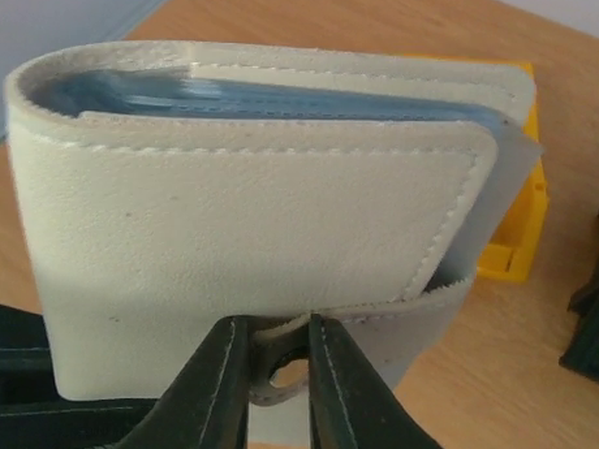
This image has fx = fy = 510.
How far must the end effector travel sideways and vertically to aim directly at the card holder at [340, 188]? Right 0.9 cm, up 3.7 cm.
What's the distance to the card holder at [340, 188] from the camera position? Approximately 7.3 cm.
